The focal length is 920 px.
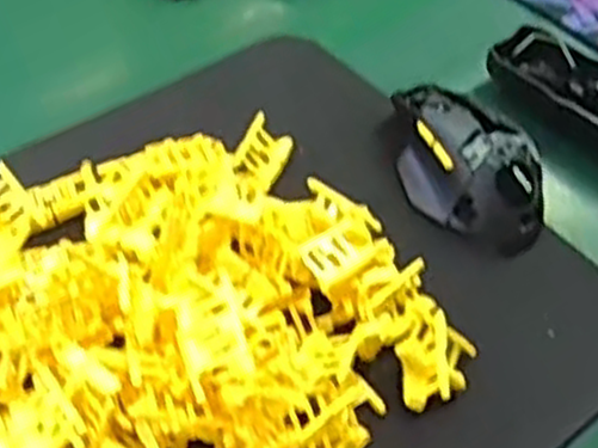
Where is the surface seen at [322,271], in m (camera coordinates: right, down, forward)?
(0.011, 0.023, 0.441)

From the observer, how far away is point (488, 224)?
49.9 centimetres

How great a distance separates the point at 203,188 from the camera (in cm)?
46.1

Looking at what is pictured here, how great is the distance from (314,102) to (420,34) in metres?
0.170

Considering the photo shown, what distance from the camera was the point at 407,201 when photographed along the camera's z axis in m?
0.516

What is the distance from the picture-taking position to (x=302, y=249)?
17.40 inches

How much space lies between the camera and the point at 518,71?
1.873 feet

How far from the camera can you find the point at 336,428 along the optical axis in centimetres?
40.1

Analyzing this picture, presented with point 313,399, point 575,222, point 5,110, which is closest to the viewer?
point 313,399

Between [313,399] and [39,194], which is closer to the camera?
[313,399]

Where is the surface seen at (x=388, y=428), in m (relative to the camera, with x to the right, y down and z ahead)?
(0.040, 0.092, 0.423)

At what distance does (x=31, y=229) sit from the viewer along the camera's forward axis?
44.7cm

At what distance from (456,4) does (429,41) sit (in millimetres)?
34

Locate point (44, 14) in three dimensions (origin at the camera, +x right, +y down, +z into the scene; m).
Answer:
(-0.233, -0.191, 0.825)

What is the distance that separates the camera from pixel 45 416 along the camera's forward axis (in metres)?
0.377

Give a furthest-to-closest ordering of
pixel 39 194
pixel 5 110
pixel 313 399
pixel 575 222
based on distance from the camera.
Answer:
pixel 5 110, pixel 575 222, pixel 39 194, pixel 313 399

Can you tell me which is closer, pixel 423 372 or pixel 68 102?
pixel 423 372

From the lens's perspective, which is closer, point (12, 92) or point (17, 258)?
point (17, 258)

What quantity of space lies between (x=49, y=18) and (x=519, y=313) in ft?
1.781

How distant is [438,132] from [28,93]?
17.78 inches

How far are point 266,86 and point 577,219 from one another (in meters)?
0.196

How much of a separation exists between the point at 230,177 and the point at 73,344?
129 millimetres

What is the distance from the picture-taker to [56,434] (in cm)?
37.1
